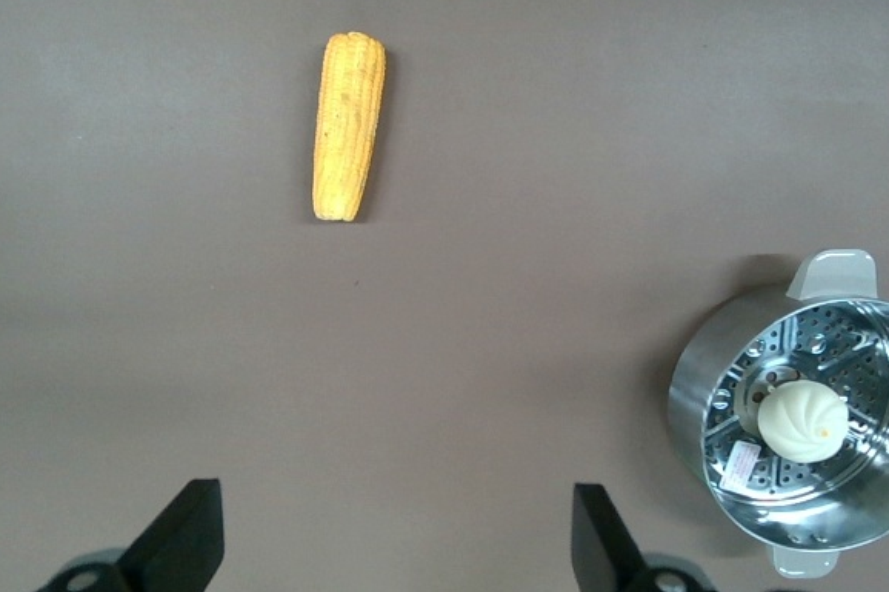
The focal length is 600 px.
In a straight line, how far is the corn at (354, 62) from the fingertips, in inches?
15.7 inches

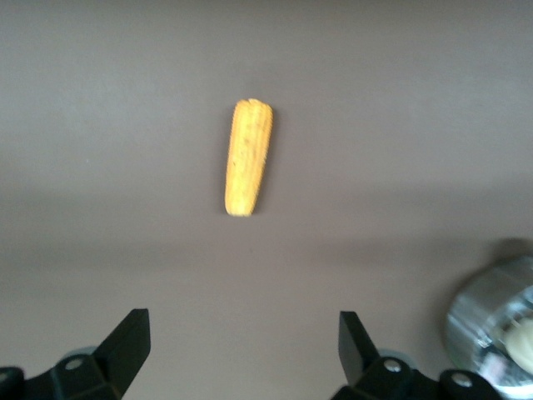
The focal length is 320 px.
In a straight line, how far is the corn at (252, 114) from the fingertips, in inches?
11.7 inches

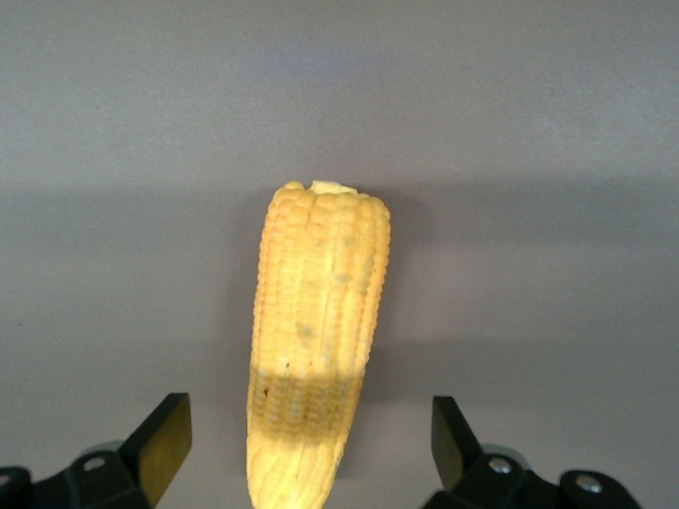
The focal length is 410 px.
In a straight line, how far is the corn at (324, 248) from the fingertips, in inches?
2.5 inches

